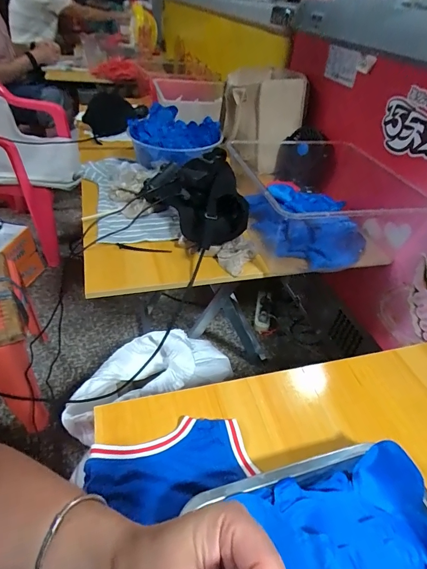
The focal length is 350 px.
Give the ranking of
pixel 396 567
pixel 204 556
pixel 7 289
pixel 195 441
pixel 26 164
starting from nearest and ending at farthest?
pixel 204 556, pixel 396 567, pixel 195 441, pixel 7 289, pixel 26 164

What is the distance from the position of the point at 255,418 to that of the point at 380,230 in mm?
528

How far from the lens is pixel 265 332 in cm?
126.8

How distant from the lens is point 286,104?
41.22 inches

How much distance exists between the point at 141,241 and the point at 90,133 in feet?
3.38

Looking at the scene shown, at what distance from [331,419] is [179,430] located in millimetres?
202

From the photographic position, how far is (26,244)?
1.44m

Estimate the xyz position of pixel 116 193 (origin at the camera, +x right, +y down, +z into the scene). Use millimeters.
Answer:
(-232, -216, 824)

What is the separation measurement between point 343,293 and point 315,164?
1.775 ft

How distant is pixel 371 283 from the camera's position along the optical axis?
4.024ft

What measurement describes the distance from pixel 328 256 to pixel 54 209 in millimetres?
1871

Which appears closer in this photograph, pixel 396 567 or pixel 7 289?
pixel 396 567

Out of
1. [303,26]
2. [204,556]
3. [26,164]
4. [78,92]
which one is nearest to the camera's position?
[204,556]

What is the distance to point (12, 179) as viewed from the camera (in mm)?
1545

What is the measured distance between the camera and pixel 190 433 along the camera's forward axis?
423 millimetres

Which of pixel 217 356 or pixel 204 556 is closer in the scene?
pixel 204 556

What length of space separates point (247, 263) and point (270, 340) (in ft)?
2.12

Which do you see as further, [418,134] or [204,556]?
[418,134]

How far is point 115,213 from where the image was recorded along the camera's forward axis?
74.6 cm

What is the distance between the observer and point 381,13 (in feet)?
2.99

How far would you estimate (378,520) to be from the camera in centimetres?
34.6

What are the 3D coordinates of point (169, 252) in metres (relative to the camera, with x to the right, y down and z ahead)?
(-0.085, -0.062, 0.674)

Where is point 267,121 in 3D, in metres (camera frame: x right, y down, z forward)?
(0.167, -0.501, 1.068)
